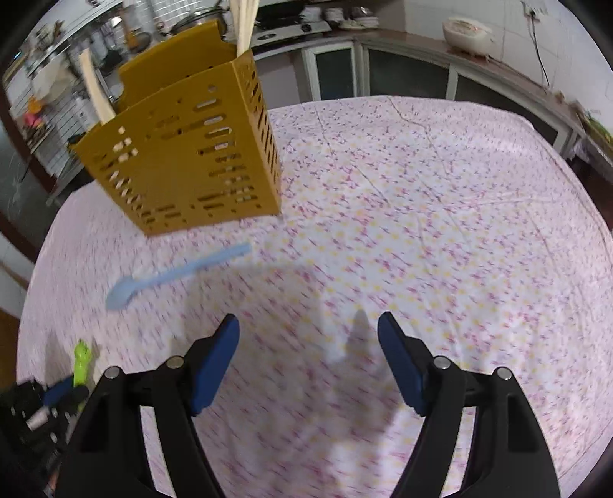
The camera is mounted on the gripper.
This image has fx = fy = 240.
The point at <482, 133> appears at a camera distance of 23.2 centimeters.
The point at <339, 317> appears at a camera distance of 14.5 centimeters.
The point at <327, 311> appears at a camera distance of 14.8 centimeters.
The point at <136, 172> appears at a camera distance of 14.3 centimeters.
